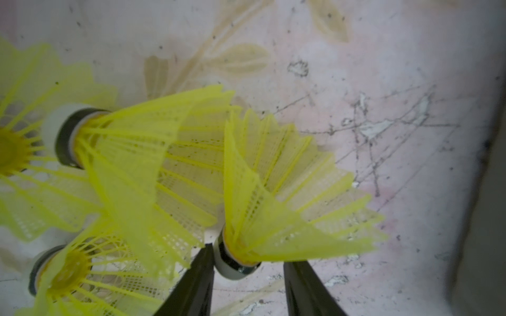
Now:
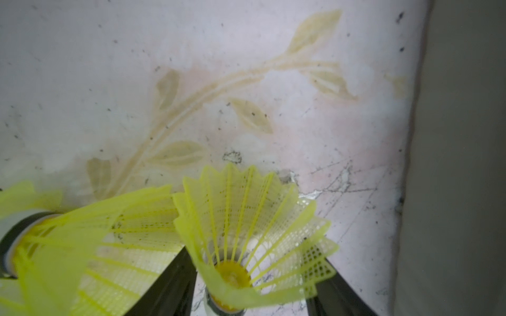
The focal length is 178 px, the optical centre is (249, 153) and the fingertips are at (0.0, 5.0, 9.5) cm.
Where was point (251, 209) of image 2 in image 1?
[308, 135]
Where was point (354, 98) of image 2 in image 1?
[453, 3]
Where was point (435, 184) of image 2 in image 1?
out of view
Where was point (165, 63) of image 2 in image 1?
out of view
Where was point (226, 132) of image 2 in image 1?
[296, 37]
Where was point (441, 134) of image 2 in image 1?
out of view
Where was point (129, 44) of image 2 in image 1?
out of view
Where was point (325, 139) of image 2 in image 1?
[408, 54]
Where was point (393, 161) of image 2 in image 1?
[486, 91]
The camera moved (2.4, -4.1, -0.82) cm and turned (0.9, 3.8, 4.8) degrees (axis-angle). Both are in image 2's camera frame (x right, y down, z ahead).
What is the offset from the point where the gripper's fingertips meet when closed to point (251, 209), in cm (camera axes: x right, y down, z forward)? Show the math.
In image 1: (308, 135)
Lens distortion: small
Without the rotation = (308, 135) rotated by (-0.9, -3.8, -4.8) degrees = (294, 134)
Parallax in y = 134 - 209 = -75 px
Pixels from centre = 134 - 153 = -19 px
Depth = (focal length · move down - pixels from centre · move ahead) / parallax = (178 · (-4.1) - (-19) · (-0.82)) / (-75) = (-729.8 - 15.58) / (-75) = -745.38 / (-75) = 9.9 cm
Right of the camera ≈ 0.1 cm
Down from the camera ≈ 2.9 cm
From the fingertips = (right, down, depth) - fingertips = (0.1, 2.9, 9.9) - (0.0, 5.0, 9.5) = (0.1, -2.1, 0.4) cm
Between the fingers? maybe
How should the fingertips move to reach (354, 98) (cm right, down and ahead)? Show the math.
In image 1: (453, 3)
Lens distortion: small
Without the rotation = (453, 3) rotated by (-0.9, -3.8, -4.8) degrees = (414, 3)
Parallax in y = 3 - 98 = -95 px
Pixels from centre = 3 - 153 = -150 px
Depth = (focal length · move down - pixels from centre · move ahead) / parallax = (178 · (-4.1) - (-150) · (-0.82)) / (-95) = (-729.8 - 123) / (-95) = -852.8 / (-95) = 9.0 cm
Right of the camera ≈ 5.3 cm
Down from the camera ≈ -2.6 cm
From the fingertips = (right, down, depth) - fingertips = (5.3, -2.6, 9.0) - (0.0, 5.0, 9.5) = (5.3, -7.6, -0.5) cm
Between the fingers? no
